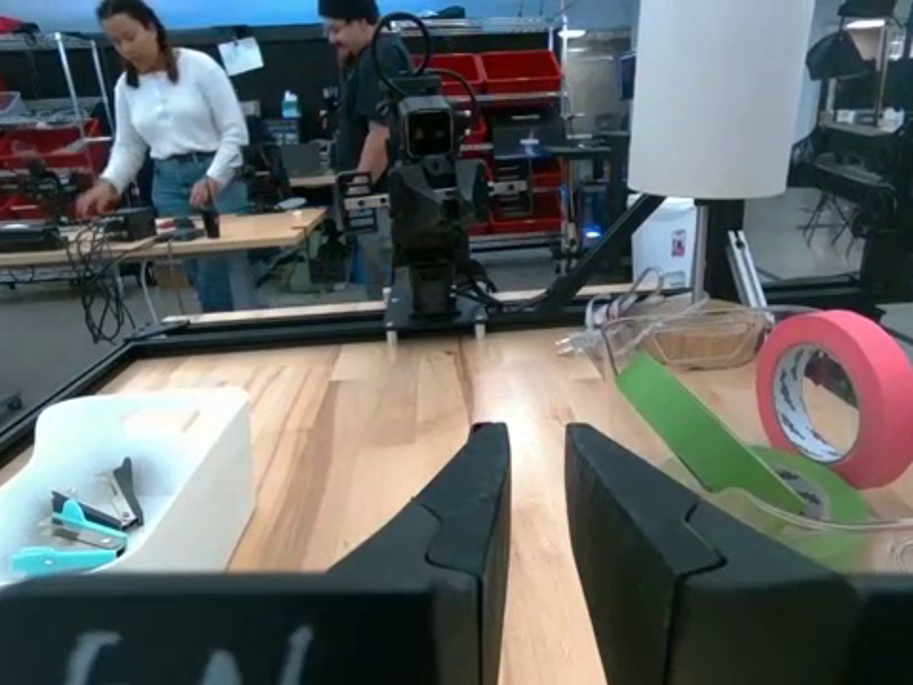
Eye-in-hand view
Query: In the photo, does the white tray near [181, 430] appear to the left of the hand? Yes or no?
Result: yes
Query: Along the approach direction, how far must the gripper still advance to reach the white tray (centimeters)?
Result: 29.3 cm
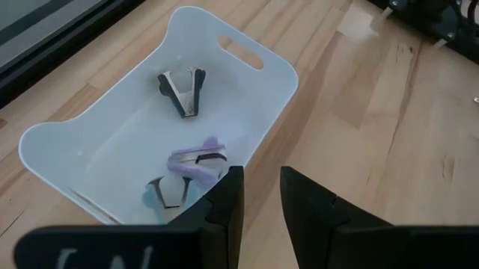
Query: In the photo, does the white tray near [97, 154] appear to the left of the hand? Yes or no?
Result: yes
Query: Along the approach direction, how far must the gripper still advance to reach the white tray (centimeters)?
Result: 12.1 cm
